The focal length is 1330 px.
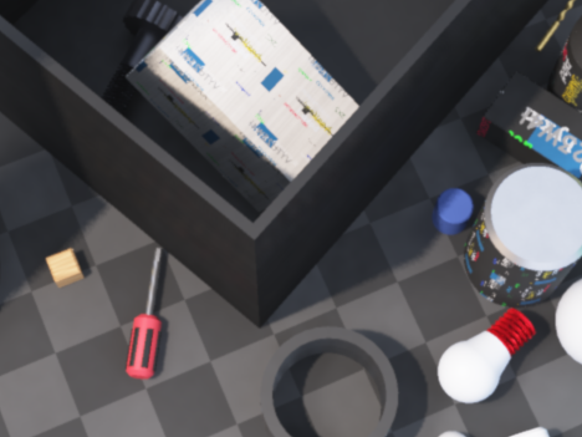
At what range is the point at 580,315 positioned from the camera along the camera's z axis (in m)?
0.894

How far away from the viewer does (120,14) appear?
3.342 ft

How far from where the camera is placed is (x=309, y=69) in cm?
91.8

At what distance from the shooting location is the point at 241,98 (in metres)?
0.890

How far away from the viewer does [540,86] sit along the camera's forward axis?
0.970 metres

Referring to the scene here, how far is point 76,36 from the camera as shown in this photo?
1.013 m

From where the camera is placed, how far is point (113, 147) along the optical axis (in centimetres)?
81.0

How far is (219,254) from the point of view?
2.757 feet

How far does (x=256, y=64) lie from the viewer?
90.1 centimetres

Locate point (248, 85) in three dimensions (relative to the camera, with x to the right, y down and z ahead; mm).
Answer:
(-29, -89, 894)
